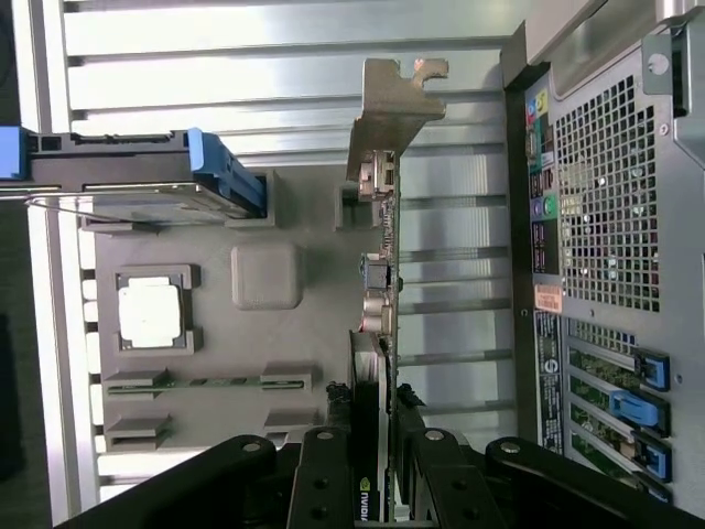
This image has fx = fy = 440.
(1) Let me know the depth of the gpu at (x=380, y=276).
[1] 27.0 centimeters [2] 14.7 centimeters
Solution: 2
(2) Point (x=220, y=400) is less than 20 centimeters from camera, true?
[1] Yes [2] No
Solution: 2
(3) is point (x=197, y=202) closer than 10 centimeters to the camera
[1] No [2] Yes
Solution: 1
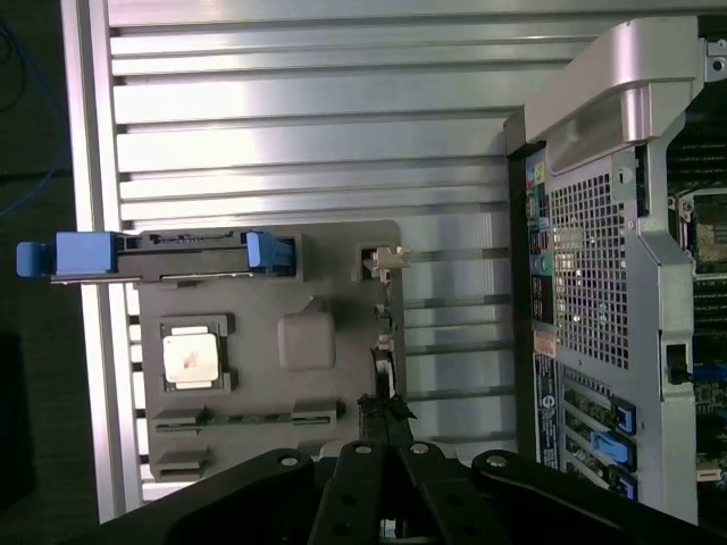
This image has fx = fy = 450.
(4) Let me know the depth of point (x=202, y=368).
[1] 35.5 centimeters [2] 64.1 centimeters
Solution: 1
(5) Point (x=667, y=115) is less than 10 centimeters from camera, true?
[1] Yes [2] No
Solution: 2
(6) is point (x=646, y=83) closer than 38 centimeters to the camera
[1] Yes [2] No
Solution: 1
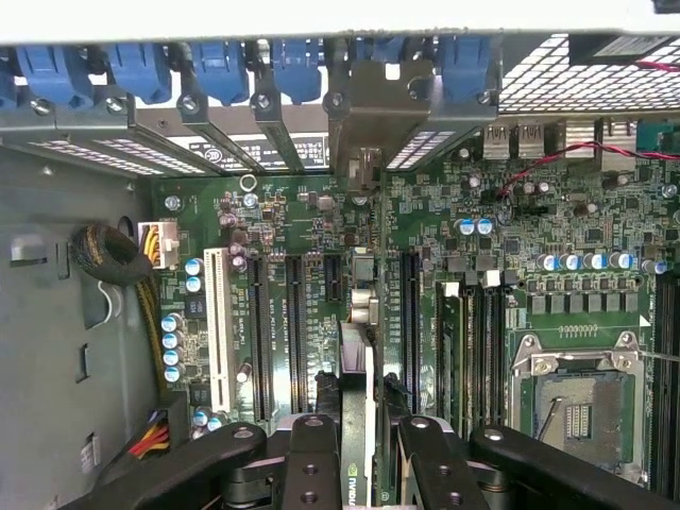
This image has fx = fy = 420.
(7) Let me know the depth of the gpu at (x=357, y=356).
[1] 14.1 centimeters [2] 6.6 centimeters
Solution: 1
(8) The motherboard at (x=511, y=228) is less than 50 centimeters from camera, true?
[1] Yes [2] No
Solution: 1
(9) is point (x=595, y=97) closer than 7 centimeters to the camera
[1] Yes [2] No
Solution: 2
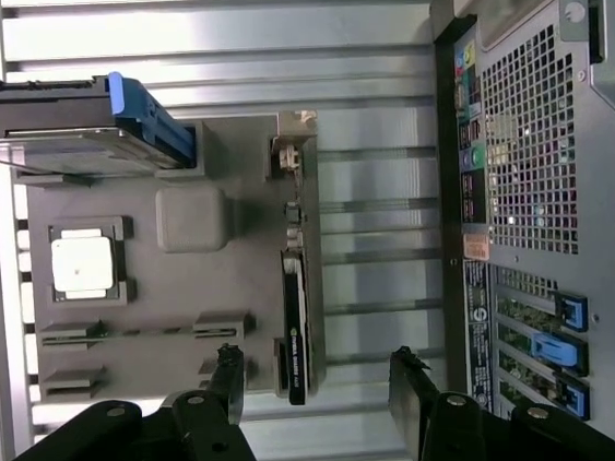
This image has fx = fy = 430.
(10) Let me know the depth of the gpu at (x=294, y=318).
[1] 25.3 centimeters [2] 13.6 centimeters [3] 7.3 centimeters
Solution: 1
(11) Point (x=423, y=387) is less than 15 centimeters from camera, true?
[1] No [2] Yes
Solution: 2
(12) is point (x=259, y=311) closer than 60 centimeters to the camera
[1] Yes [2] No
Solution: 1
